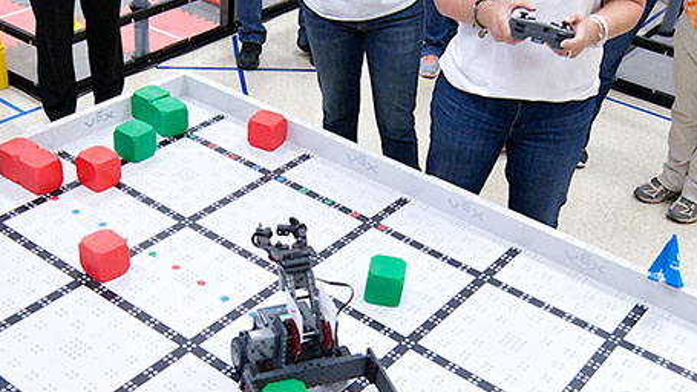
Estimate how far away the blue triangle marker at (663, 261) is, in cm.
157.6
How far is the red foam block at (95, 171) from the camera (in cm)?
177.0
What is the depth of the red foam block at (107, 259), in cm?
153.2
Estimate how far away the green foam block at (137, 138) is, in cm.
186.6
